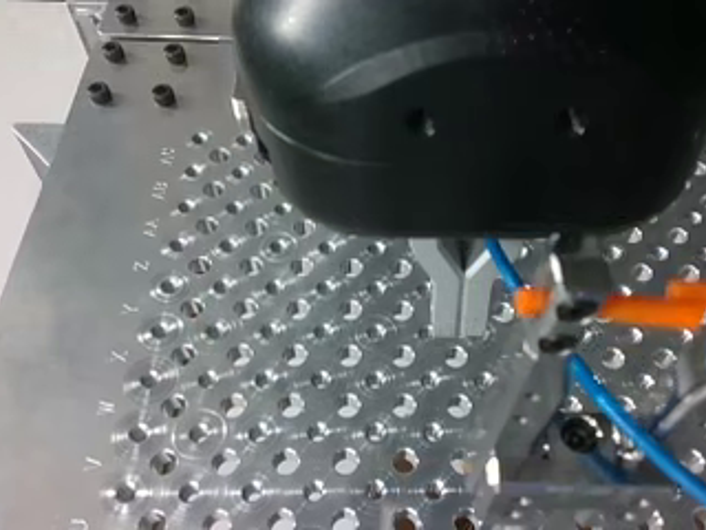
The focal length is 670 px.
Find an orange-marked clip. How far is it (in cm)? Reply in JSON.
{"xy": [636, 310], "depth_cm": 7.3}
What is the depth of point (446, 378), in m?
0.247
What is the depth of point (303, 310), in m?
0.262
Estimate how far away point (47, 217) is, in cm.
27.7
